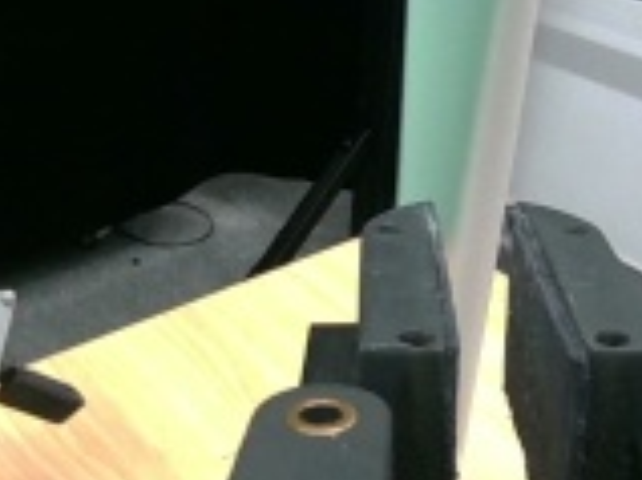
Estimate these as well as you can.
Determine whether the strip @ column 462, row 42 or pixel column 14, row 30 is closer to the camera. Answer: The strip @ column 462, row 42.
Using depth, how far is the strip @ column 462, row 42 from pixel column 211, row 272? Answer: 1.7 m.
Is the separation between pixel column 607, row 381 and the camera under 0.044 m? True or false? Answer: False.
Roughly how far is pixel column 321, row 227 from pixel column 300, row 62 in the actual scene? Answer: 0.4 m.
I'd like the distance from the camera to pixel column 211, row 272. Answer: 1.8 m.
